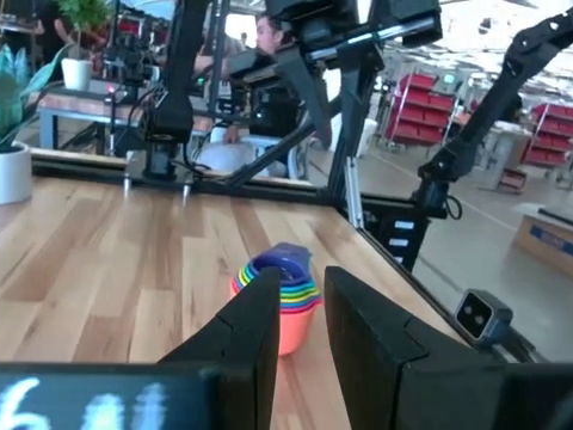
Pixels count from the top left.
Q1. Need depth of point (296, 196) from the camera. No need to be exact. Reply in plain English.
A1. 804 mm or so.

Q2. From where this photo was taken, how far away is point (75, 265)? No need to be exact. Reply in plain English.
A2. The camera is 428 mm from point (75, 265).

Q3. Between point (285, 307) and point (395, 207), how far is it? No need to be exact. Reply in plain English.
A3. It's about 603 mm.

